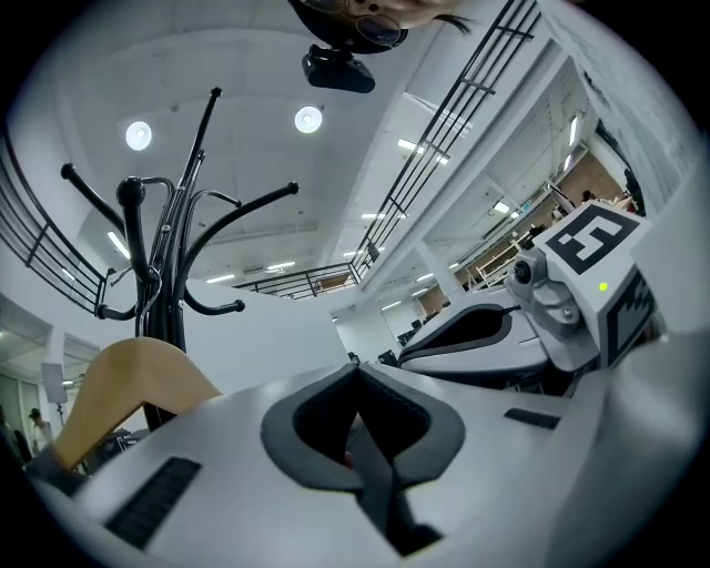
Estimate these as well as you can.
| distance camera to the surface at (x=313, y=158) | 369.4 centimetres |
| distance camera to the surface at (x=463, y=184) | 231.9 centimetres |
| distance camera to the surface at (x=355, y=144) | 366.6 centimetres |
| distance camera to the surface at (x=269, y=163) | 340.0 centimetres |
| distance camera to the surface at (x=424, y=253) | 319.2 centimetres |
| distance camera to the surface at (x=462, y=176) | 229.5 centimetres |
